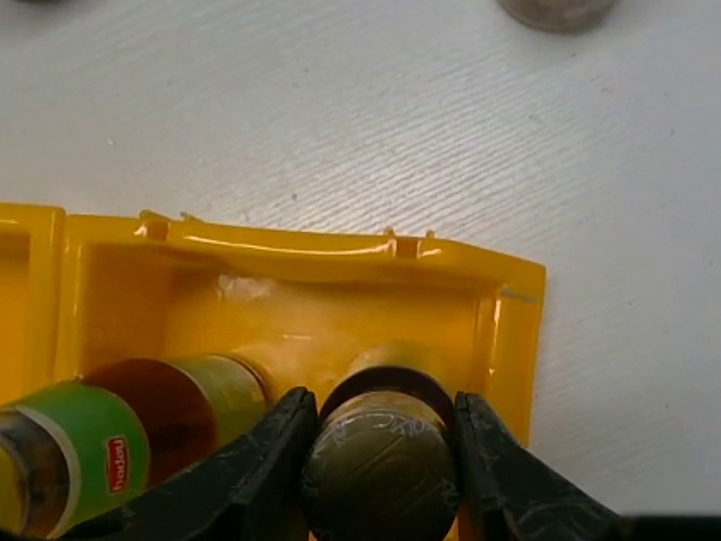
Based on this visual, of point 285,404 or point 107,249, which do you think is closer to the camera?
point 285,404

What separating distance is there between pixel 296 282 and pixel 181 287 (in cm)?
5.3

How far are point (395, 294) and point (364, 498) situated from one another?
19.6cm

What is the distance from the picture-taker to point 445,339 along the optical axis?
304 millimetres

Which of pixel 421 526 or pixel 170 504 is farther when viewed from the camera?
pixel 421 526

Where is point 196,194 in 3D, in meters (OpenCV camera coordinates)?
(-0.076, -0.035, 0.325)

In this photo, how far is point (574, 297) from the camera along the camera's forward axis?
30.2cm

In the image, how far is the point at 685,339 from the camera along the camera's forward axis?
29.5cm

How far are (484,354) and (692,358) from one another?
10.4 centimetres

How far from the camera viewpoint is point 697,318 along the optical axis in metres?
0.29

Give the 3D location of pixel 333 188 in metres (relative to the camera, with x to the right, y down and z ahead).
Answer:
(-0.012, -0.037, 0.318)

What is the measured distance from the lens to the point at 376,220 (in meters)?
0.32

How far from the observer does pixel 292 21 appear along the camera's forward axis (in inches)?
12.83

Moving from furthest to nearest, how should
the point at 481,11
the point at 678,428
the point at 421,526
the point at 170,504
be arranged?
the point at 481,11
the point at 678,428
the point at 421,526
the point at 170,504

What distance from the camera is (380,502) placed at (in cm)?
11.4

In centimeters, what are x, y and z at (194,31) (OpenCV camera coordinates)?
(-7.6, -11.1, 33.1)

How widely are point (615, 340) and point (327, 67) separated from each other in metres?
0.18

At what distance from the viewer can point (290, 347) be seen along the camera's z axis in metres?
0.31

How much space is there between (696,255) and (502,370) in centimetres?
11.3

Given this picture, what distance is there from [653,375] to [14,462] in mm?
257

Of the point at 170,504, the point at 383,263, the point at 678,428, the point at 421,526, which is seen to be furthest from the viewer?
the point at 678,428

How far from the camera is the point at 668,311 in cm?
29.7

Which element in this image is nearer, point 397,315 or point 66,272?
point 66,272
